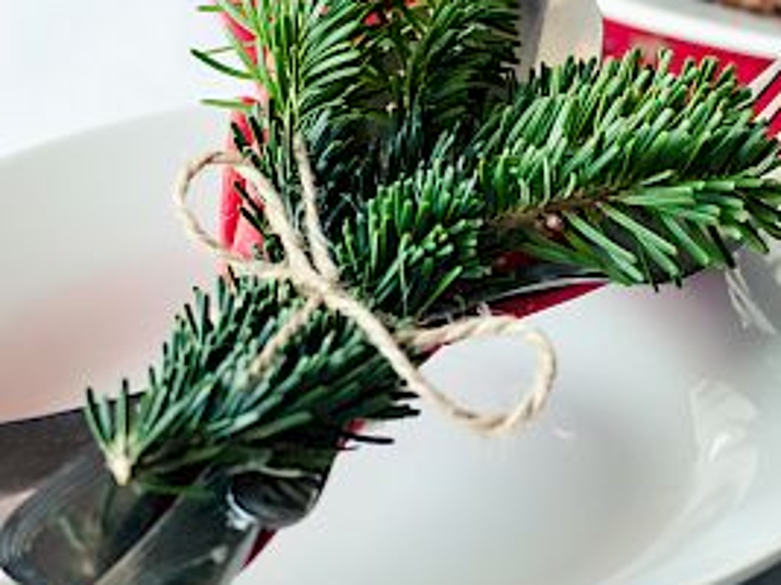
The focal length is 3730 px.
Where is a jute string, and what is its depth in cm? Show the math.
Pixel: (343, 302)
Edge pixels: (176, 182), (536, 413)
Size in pixels = sqrt((536 - 176)^2 + (413 - 182)^2) = 428 px
Real size: about 8.4 cm
Distance from the camera = focal length * real size / size in pixels = 3730 * 8.4 / 428 = 73.2 cm
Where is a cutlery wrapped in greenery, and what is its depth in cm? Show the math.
Pixel: (416, 191)
Edge pixels: (89, 396), (715, 62)
Size in pixels = sqrt((715 - 89)^2 + (396 - 62)^2) = 710 px
Real size: about 14.6 cm
Distance from the camera = focal length * real size / size in pixels = 3730 * 14.6 / 710 = 76.7 cm
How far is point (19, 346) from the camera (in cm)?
78.6
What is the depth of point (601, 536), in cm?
74.9
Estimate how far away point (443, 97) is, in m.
0.789
